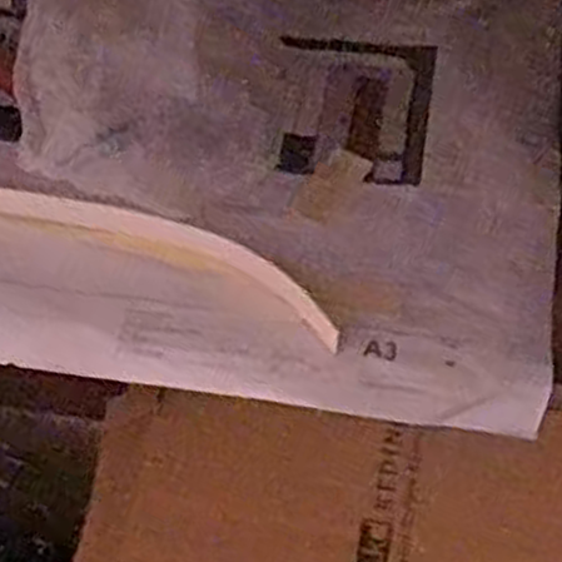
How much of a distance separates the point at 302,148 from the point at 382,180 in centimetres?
4.6

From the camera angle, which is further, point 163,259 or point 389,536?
point 389,536

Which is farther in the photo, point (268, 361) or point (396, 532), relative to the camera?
point (396, 532)

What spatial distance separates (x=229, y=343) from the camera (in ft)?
1.515

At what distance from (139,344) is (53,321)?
0.144 feet

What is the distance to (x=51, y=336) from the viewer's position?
0.470 m

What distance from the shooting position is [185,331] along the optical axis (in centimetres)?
46.6

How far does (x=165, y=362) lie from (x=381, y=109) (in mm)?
186

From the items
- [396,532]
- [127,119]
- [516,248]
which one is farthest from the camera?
[396,532]

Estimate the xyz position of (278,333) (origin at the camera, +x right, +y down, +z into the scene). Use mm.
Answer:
(-1, 24, 457)

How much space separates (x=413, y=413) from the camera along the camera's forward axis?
0.448 meters

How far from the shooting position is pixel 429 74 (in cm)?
55.2

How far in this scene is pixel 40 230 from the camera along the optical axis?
0.478m

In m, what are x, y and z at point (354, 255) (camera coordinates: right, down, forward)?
(0.035, -0.012, 0.480)

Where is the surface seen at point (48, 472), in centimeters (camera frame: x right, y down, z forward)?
(-35.7, 29.3, 148.9)

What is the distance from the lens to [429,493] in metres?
1.038

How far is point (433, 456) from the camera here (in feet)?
3.432

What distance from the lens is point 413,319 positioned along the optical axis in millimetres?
462

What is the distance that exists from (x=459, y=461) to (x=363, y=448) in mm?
109

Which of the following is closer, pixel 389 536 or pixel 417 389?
pixel 417 389

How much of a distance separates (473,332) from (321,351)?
0.235 ft

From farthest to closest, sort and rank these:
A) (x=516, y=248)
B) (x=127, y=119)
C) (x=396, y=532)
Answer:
1. (x=396, y=532)
2. (x=516, y=248)
3. (x=127, y=119)

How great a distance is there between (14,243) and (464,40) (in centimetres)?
26.9
